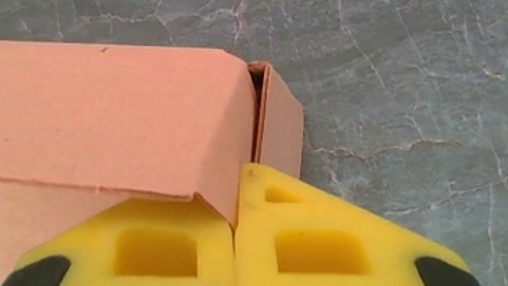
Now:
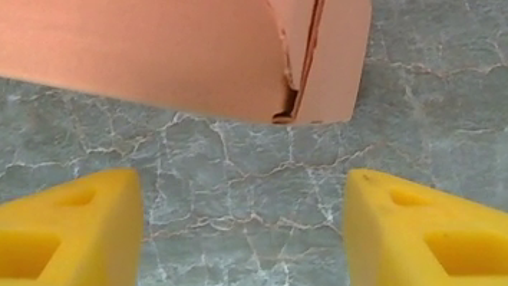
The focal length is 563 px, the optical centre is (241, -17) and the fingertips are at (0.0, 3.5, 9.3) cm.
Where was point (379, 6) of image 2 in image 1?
[298, 91]
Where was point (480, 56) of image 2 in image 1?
[399, 133]
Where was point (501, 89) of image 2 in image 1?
[423, 165]
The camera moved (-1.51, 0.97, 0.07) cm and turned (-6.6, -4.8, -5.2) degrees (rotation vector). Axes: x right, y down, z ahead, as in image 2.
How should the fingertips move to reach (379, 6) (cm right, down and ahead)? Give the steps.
Same point in image 1: (298, 91)
Lens distortion: small
Corrected for the turn = (298, 91) rotated by (6.6, 4.8, 5.2) degrees = (338, 33)
Disparity in x = 338 − 379 = -41 px
Pixels from centre = 338 − 241 = 97 px
Depth = (focal length × move right − pixels from centre × move ahead) / disparity = (563 × (-1.51) − 97 × 0.07) / (-41) = (-850.13 − 6.79) / (-41) = -856.92 / (-41) = 20.9 cm
Right of the camera = (x − centre x) × depth / focal length = (379 − 241) × 20.9 / 563 = 5.1 cm
Down from the camera = (y − centre y) × depth / focal length = (6 − (-17)) × 20.9 / 563 = 0.9 cm
Offset = (right, down, depth) − fingertips = (5.1, 0.9, 20.9) − (0.0, 3.5, 9.3) = (5.1, -2.6, 11.6) cm
Between the fingers? no
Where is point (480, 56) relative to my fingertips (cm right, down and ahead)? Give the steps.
Same point in image 1: (399, 133)
Lens distortion: small
Corrected for the turn = (399, 133) rotated by (6.6, 4.8, 5.2) degrees = (435, 84)
Disparity in x = 435 − 480 = -45 px
Pixels from centre = 435 − 241 = 194 px
Depth = (focal length × move right − pixels from centre × move ahead) / disparity = (563 × (-1.51) − 194 × 0.07) / (-45) = (-850.13 − 13.58) / (-45) = -863.71 / (-45) = 19.2 cm
Right of the camera = (x − centre x) × depth / focal length = (480 − 241) × 19.2 / 563 = 8.2 cm
Down from the camera = (y − centre y) × depth / focal length = (56 − (-17)) × 19.2 / 563 = 2.5 cm
Offset = (right, down, depth) − fingertips = (8.2, 2.5, 19.2) − (0.0, 3.5, 9.3) = (8.2, -1.0, 9.9) cm
Between the fingers? no
